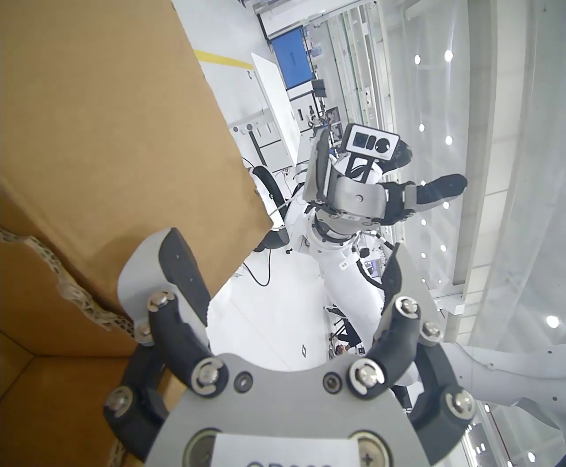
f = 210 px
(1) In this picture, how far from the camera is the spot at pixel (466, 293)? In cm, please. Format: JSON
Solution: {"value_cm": 632.8}
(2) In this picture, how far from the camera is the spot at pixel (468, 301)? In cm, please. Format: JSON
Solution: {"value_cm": 638.7}
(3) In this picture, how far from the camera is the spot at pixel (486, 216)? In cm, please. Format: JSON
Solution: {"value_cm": 542.9}
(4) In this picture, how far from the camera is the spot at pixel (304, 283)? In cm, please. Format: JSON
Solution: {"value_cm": 331.7}
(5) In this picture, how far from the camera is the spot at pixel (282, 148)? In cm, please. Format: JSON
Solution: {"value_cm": 270.9}
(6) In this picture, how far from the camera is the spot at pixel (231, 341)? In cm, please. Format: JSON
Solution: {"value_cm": 142.1}
